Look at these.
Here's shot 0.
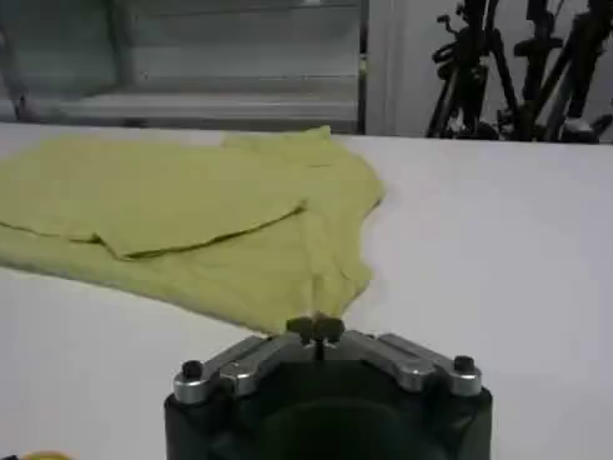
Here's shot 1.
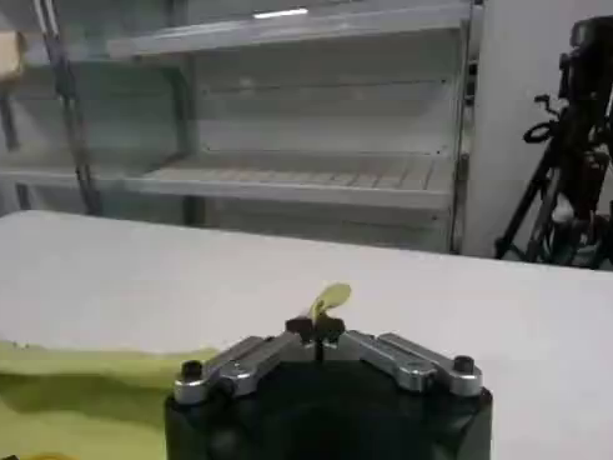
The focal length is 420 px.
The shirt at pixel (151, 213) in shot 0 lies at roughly 15.0 inches from the camera.
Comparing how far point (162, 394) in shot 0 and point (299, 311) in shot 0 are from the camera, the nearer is point (162, 394) in shot 0.
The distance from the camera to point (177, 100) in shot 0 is 46.4 inches.
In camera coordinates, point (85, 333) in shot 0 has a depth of 9.6 inches.
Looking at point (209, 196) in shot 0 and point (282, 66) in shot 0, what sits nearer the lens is point (209, 196) in shot 0.
